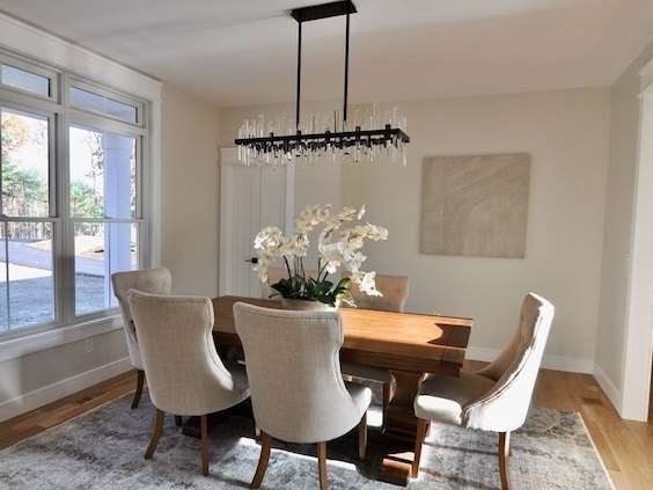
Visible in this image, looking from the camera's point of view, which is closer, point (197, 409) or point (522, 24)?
point (197, 409)

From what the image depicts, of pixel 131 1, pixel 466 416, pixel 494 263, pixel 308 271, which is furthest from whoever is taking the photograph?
pixel 494 263

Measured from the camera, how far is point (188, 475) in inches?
88.7

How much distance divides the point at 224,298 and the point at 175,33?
6.15 feet

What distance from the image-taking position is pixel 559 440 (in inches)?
106

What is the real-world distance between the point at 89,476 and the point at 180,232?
2.52 metres

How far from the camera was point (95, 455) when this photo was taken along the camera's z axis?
7.93 ft

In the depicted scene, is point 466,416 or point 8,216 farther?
point 8,216

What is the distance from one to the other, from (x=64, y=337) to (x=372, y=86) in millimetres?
3238

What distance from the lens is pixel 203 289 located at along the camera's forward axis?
4782 mm

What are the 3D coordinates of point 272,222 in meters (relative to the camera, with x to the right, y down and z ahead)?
(-0.60, -0.24, 4.86)

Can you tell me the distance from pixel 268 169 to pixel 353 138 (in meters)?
2.35

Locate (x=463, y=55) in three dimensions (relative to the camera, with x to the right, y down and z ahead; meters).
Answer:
(0.99, -1.37, 3.17)

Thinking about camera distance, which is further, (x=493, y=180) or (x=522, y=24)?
(x=493, y=180)

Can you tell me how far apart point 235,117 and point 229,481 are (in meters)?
3.75

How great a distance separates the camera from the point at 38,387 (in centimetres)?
306

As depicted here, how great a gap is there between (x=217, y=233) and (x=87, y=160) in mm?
1708

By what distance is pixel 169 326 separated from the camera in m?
2.10

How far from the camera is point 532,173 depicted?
4.05 metres

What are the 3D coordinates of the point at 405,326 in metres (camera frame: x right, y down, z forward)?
(0.47, 0.48, 2.59)

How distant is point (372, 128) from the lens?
263 centimetres

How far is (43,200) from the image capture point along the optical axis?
10.3ft

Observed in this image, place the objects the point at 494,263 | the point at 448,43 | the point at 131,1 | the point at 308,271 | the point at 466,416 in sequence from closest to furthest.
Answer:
1. the point at 466,416
2. the point at 131,1
3. the point at 448,43
4. the point at 308,271
5. the point at 494,263
